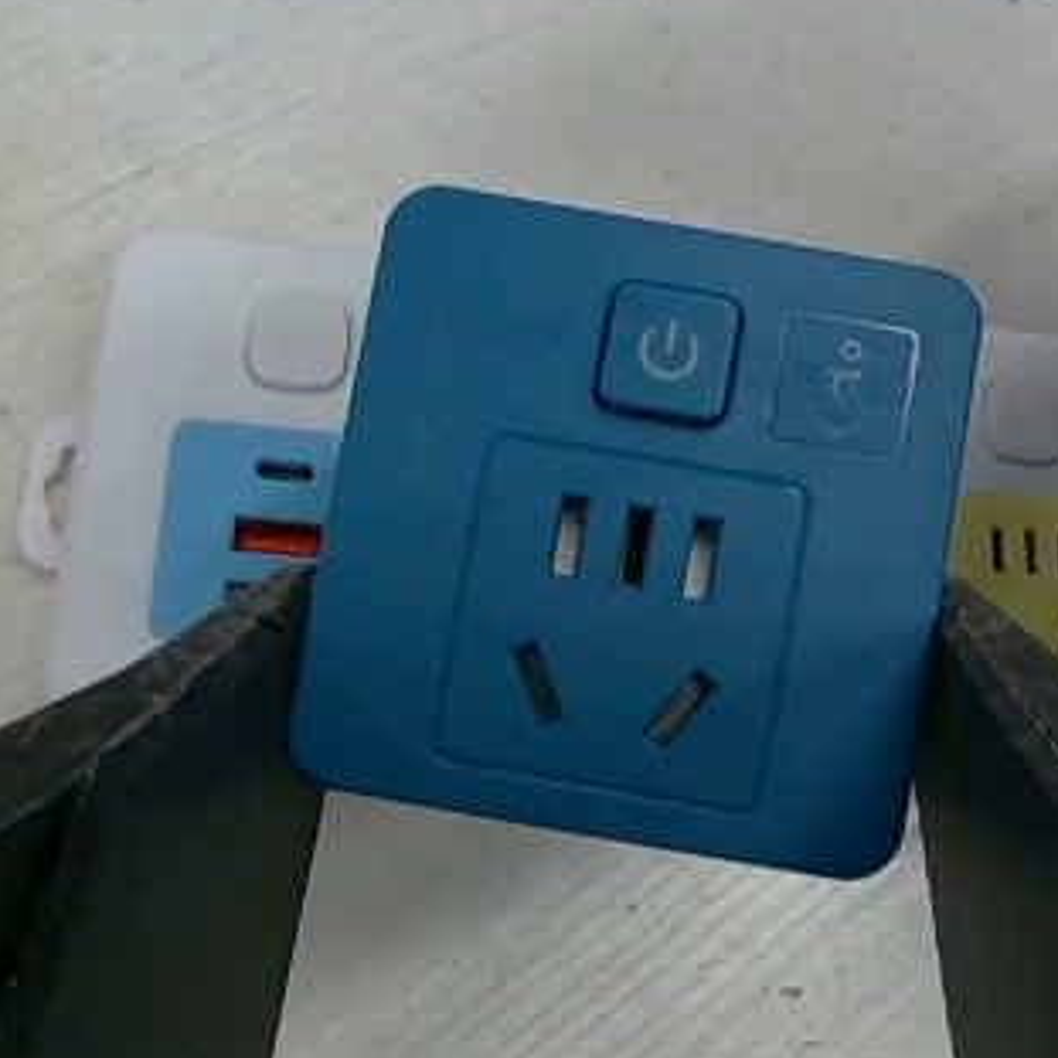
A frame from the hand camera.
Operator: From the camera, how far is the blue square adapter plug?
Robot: I'd say 12.6cm.
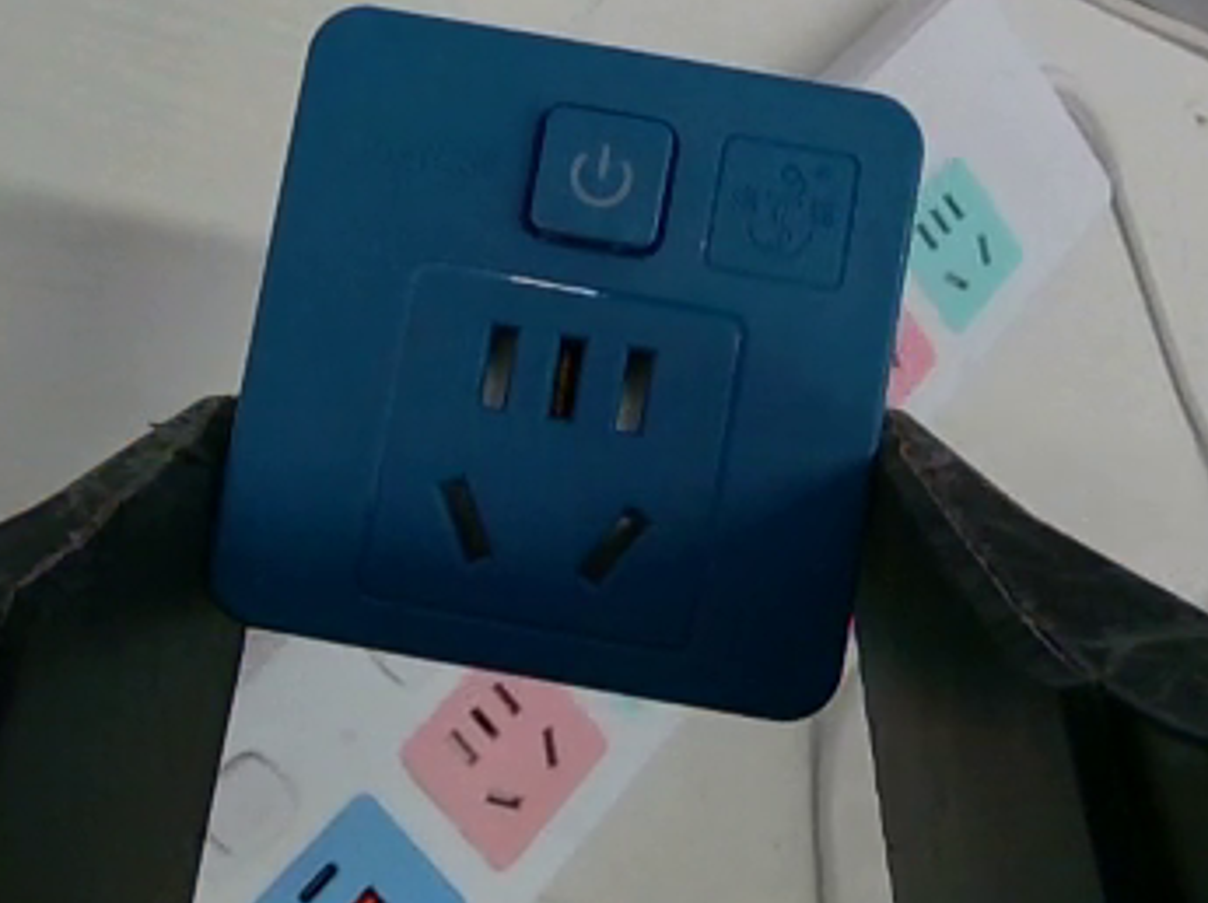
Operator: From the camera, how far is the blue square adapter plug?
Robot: I'd say 12.8cm.
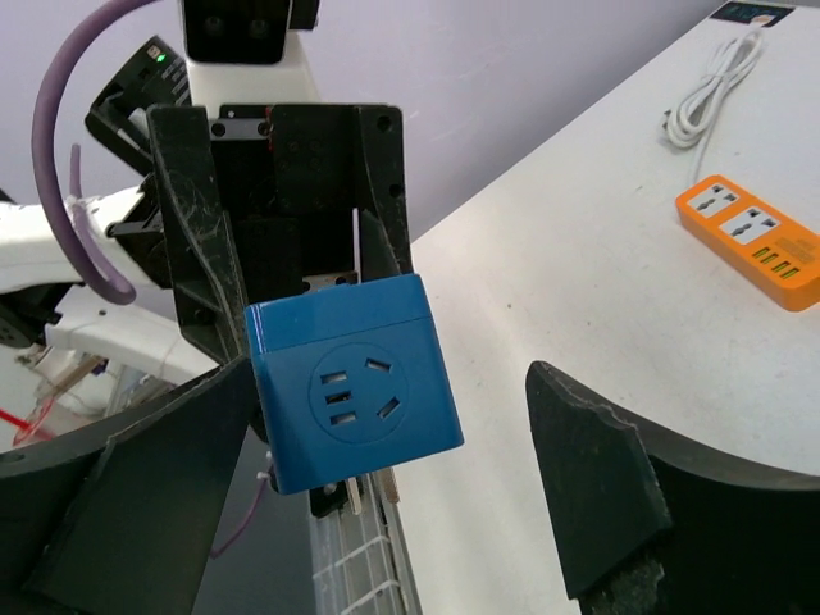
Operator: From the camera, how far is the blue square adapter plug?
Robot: I'd say 15.3cm.
